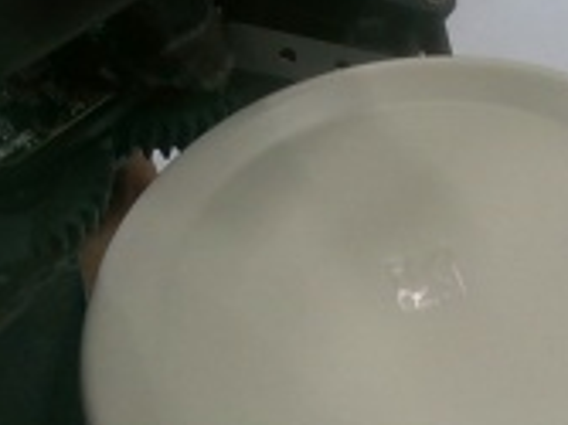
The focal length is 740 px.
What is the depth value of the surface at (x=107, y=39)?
The surface at (x=107, y=39) lies at roughly 10.7 centimeters from the camera.
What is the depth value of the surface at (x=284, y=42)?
The surface at (x=284, y=42) lies at roughly 12.9 centimeters from the camera.
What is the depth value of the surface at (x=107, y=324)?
The surface at (x=107, y=324) lies at roughly 7.7 centimeters from the camera.
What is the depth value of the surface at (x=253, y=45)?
The surface at (x=253, y=45) lies at roughly 12.6 centimeters from the camera.
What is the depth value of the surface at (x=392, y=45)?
The surface at (x=392, y=45) lies at roughly 14.3 centimeters from the camera.
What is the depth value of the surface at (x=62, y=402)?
The surface at (x=62, y=402) lies at roughly 8.2 centimeters from the camera.
